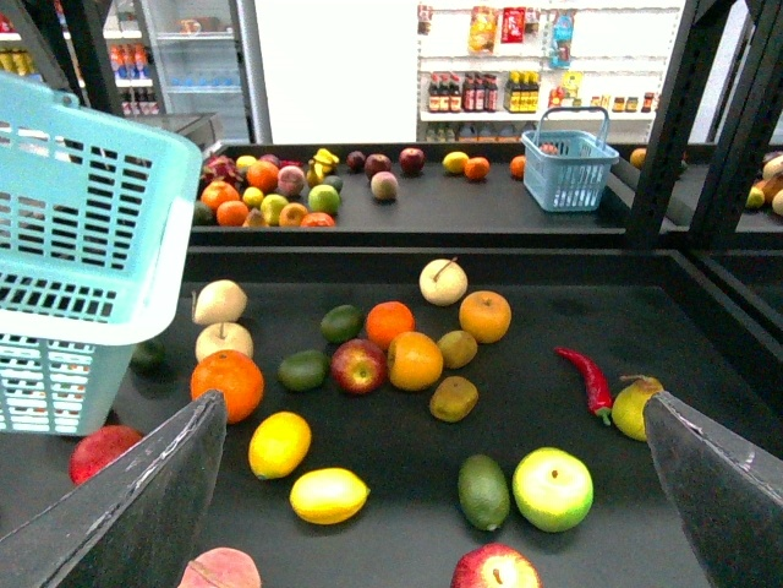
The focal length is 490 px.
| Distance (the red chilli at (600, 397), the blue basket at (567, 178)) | 77.0 cm |
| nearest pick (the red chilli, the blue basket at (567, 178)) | the red chilli |
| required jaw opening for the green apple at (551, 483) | 8.3 cm |
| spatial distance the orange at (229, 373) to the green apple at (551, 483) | 41.8 cm |
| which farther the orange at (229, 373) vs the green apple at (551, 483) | the orange |
